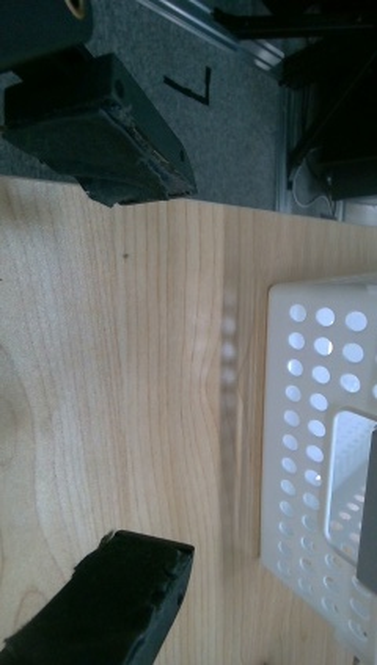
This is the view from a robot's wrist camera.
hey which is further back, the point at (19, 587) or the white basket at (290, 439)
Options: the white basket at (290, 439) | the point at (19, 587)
the white basket at (290, 439)
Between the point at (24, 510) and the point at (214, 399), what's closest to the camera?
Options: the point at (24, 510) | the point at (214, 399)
the point at (24, 510)
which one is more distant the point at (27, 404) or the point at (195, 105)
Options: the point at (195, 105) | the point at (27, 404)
the point at (195, 105)
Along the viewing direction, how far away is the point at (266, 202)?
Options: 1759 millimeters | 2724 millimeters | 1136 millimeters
1136 millimeters
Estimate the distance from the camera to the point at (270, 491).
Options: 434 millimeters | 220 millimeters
220 millimeters
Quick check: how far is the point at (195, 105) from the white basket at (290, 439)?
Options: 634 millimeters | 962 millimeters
962 millimeters
